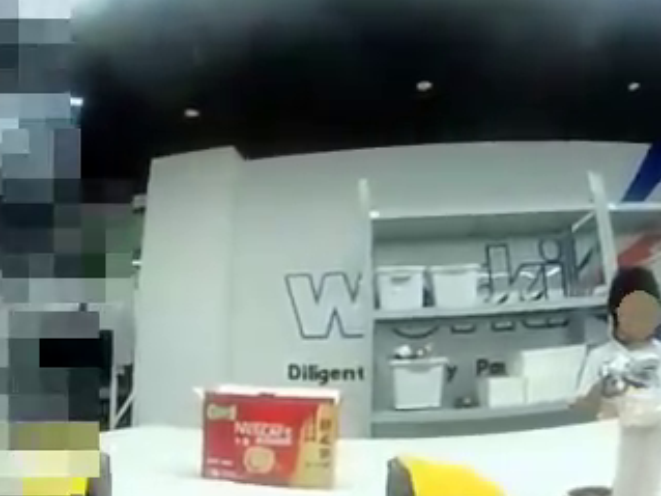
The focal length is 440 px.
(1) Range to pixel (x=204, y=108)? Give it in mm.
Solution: 2880 millimeters
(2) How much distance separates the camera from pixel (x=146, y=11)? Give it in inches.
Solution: 78.2 inches
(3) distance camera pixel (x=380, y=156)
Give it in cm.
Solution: 336.6 centimeters
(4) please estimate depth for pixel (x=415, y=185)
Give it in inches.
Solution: 128.1 inches
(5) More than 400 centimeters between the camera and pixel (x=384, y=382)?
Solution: No
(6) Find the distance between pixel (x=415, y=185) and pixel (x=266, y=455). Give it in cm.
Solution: 277.6 centimeters
